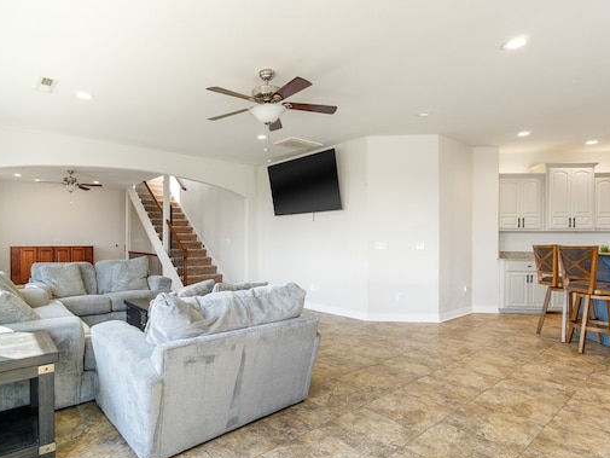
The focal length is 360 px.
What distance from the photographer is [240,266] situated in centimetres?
741

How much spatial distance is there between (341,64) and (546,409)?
10.3ft

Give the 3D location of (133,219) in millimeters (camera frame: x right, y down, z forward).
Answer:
(-5072, -284, 10097)

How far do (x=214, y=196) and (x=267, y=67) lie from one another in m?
5.60

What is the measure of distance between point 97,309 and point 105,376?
2.73 m

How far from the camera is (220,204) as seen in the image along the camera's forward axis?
320 inches

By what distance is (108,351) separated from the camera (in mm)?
2153

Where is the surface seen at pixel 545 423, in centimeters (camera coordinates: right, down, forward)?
(164, 134, 258)

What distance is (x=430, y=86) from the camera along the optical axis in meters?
3.67

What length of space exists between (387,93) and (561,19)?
4.85 feet

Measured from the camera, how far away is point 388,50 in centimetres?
291

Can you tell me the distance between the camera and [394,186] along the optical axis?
5.51 m

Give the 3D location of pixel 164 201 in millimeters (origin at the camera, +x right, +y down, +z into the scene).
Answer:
(-2957, -582, 7264)

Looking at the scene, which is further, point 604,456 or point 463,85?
point 463,85

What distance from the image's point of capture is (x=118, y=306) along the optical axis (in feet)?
15.5

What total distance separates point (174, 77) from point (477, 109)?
3.40m

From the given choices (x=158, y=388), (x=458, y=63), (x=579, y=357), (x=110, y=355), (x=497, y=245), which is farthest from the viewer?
(x=497, y=245)

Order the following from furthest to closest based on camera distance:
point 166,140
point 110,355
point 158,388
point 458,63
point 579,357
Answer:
1. point 166,140
2. point 579,357
3. point 458,63
4. point 110,355
5. point 158,388

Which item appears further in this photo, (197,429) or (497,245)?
(497,245)

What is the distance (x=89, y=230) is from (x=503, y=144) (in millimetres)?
10235

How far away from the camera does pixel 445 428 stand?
2.45m

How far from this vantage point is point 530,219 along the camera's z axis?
6486mm

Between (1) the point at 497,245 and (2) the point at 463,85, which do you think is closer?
(2) the point at 463,85
